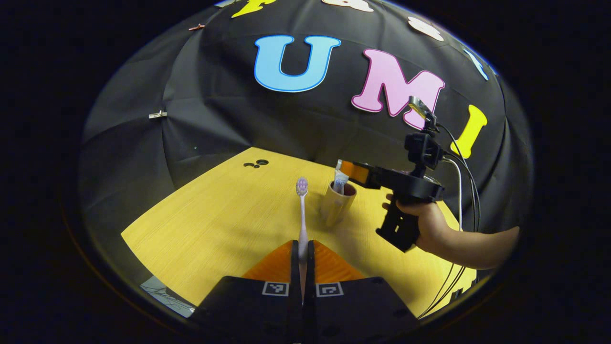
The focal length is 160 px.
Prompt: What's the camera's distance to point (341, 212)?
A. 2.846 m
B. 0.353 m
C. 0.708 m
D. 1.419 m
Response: B. 0.353 m

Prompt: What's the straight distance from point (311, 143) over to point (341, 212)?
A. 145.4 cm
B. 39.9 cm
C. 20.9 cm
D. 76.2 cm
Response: B. 39.9 cm

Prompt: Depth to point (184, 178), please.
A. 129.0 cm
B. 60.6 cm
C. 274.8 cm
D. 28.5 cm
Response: B. 60.6 cm

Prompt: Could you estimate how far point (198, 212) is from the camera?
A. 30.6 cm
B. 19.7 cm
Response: A. 30.6 cm

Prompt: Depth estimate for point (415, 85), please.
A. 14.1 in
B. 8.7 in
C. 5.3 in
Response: A. 14.1 in

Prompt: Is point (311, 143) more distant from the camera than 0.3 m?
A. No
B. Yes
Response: B. Yes

